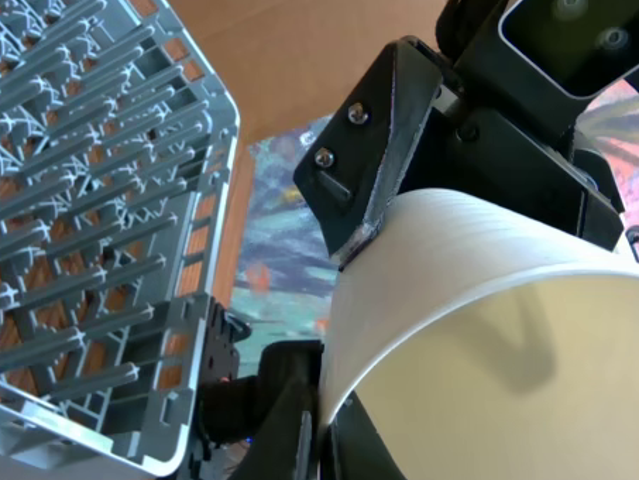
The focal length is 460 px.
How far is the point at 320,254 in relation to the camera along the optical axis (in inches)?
39.34

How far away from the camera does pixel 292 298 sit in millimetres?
1072

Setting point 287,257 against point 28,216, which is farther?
point 287,257

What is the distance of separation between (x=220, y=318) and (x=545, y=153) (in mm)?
472

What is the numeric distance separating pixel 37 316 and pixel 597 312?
398mm

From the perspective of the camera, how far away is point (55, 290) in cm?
34.5

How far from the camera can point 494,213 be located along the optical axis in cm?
10.4

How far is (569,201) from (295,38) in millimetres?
663

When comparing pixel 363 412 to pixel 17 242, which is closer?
pixel 363 412

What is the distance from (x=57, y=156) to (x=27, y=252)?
96mm

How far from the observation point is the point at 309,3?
0.70 m

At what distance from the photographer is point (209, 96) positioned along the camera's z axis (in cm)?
59.8

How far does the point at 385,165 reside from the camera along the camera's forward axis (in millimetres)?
129

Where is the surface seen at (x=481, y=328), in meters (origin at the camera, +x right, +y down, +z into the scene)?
(0.048, 0.026, 0.137)

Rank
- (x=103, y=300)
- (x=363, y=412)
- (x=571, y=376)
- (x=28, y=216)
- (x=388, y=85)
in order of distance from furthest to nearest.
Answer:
(x=103, y=300) → (x=28, y=216) → (x=388, y=85) → (x=571, y=376) → (x=363, y=412)

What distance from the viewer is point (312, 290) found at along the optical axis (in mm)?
1056

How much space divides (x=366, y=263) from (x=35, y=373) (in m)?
0.36

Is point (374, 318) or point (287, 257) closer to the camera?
point (374, 318)

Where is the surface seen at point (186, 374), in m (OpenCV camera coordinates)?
(-0.111, 0.113, 0.383)

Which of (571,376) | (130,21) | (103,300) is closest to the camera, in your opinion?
(571,376)

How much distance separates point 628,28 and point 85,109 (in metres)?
0.41

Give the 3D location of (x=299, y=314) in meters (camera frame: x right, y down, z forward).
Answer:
(-0.047, 0.176, 1.095)

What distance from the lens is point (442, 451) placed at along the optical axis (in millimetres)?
124
